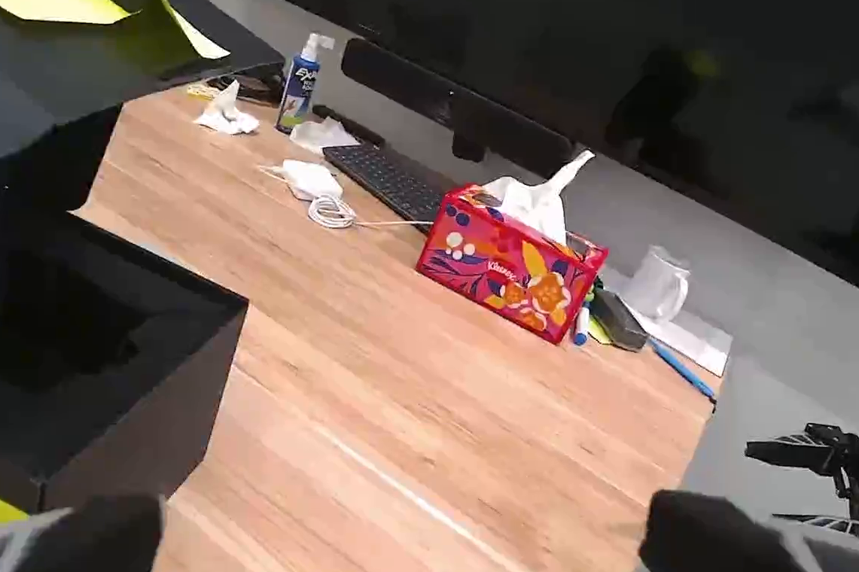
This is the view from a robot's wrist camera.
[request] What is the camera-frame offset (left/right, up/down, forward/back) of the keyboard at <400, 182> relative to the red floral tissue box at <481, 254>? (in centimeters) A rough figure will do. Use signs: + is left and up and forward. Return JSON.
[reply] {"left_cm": 11, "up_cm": 15, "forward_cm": 32}
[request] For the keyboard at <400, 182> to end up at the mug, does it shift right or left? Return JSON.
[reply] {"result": "right"}
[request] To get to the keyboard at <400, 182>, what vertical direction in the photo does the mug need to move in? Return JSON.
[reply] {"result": "up"}
